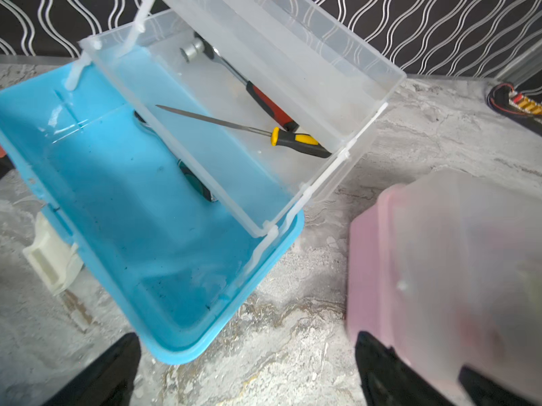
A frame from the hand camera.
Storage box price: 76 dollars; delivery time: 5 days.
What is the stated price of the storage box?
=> The stated price of the storage box is 76 dollars.
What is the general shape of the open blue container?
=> The open blue container is rectangular with rounded corners.
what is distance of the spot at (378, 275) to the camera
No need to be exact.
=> 0.22 meters
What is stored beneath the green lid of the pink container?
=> The lid is translucent white, not green.
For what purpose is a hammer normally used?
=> Driving in nails.
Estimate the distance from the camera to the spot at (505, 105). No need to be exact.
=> 0.48 meters
